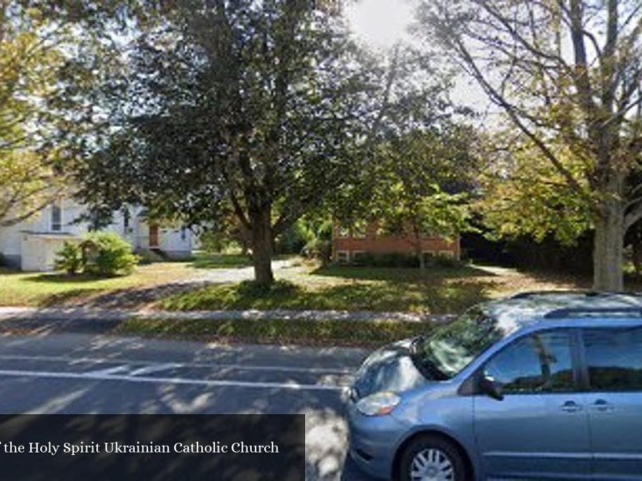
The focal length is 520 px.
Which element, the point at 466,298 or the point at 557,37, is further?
the point at 466,298

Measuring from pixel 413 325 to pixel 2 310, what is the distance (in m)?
11.5

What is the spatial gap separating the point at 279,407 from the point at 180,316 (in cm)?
726

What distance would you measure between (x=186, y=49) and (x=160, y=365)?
302 inches

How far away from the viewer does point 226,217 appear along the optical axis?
53.2ft

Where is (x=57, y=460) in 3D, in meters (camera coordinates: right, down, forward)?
(-2.44, 2.04, 4.82)

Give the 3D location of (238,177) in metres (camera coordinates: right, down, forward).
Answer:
(-2.16, -1.66, 13.57)

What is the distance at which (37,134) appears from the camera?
729 inches

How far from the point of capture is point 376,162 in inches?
557

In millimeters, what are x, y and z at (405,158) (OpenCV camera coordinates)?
(2325, -2254, 14055)

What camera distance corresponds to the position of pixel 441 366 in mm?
4545

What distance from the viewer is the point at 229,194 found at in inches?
565

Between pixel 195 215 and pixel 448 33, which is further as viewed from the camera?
pixel 195 215

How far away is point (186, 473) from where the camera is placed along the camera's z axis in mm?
4593

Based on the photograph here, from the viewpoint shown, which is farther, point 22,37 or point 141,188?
point 22,37

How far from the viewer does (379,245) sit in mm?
30167

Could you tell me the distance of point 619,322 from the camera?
4.22m

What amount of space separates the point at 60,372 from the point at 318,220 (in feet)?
37.2

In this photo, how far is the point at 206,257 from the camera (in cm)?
4409

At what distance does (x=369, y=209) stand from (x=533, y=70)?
21.2ft

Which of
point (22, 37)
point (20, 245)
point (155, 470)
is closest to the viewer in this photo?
point (155, 470)

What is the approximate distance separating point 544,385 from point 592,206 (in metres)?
9.03

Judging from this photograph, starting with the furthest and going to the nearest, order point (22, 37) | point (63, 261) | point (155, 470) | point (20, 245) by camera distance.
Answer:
point (20, 245), point (63, 261), point (22, 37), point (155, 470)
